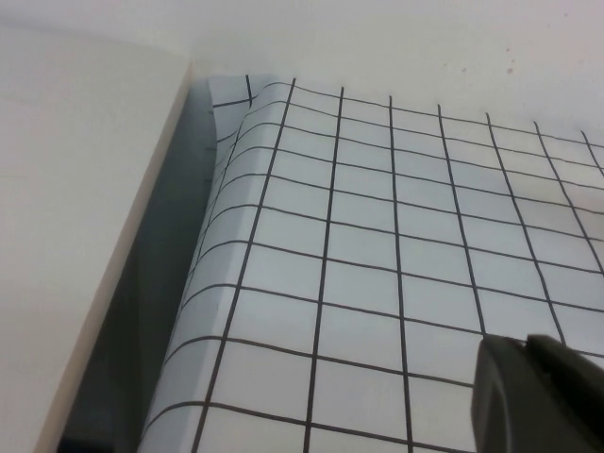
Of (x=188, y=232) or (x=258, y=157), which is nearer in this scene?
(x=258, y=157)

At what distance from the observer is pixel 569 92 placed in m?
0.592

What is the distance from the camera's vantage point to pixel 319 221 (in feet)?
1.342

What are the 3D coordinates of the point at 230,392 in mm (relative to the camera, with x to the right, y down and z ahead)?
(-34, 79, 286)

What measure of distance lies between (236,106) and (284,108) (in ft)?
0.248

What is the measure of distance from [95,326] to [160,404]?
0.257ft

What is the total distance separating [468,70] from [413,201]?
21.2 cm

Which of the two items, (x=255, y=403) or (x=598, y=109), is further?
(x=598, y=109)

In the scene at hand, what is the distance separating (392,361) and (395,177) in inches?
7.84

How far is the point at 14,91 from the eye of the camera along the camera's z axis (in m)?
0.495

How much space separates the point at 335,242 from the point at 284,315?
8.3 cm

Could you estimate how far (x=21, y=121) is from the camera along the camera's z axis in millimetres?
461

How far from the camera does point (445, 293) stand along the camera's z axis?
1.213 ft

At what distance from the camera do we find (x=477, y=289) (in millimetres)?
378

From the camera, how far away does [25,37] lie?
1.900 feet

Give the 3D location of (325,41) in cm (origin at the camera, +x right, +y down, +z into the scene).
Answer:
(2.6, -19.6, 57.7)

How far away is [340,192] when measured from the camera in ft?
1.457

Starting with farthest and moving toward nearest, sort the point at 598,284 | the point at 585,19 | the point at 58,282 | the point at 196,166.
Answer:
the point at 196,166
the point at 585,19
the point at 598,284
the point at 58,282

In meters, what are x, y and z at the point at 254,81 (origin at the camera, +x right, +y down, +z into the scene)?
(-0.047, -0.161, 0.600)

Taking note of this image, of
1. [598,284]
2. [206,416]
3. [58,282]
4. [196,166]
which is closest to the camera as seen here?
[206,416]

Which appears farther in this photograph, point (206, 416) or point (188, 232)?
point (188, 232)

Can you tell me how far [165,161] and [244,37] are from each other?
174mm

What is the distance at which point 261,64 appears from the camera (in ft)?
1.959
